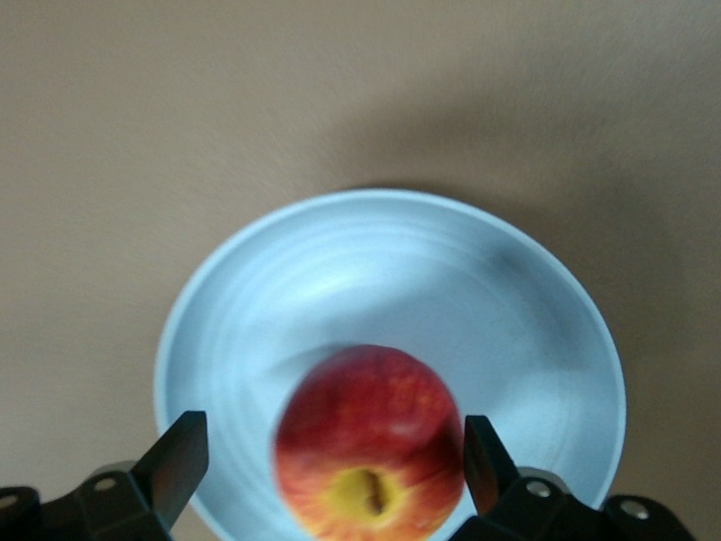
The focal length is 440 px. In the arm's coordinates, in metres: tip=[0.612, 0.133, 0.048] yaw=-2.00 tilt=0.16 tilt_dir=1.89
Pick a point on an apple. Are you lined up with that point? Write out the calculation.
Apple: at (368, 450)
Where the gripper would land: (336, 440)
Error right in the picture ≈ 0.015 m
Error up in the picture ≈ 0.009 m, after correcting for the viewing angle (in raw pixels, the point is below the landing spot)
Picture right, in the arm's axes = (cos(yaw), sin(yaw)) = (cos(-2.00), sin(-2.00)) = (-0.416, -0.909)
Picture up, in the arm's axes = (-sin(yaw), cos(yaw)) = (0.909, -0.416)
Move = error right * picture right + error up * picture up = 0.015 * (-0.416, -0.909) + 0.009 * (0.909, -0.416) = (0.002, -0.017) m
New position = tip + move = (0.612, 0.133) + (0.002, -0.017) = (0.614, 0.116) m
Distance to move = sqrt(0.002^2 + (-0.017)^2) = 0.017 m
Lined up (within 0.02 m)? 0.017 < 0.02, so yes
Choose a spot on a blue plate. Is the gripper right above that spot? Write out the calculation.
Blue plate: at (419, 273)
Where the gripper would land: (336, 440)
Error right in the picture ≈ 0.031 m
Error up in the picture ≈ 0.056 m
Picture right, in the arm's axes = (cos(yaw), sin(yaw)) = (cos(-2.00), sin(-2.00)) = (-0.416, -0.909)
Picture up, in the arm's axes = (-sin(yaw), cos(yaw)) = (0.909, -0.416)
Move = error right * picture right + error up * picture up = 0.031 * (-0.416, -0.909) + 0.056 * (0.909, -0.416) = (0.038, -0.051) m
New position = tip + move = (0.612, 0.133) + (0.038, -0.051) = (0.650, 0.082) m
Distance to move = sqrt(0.038^2 + (-0.051)^2) = 0.064 m
Lined up (within 0.02 m)? 0.064 >= 0.02, so no
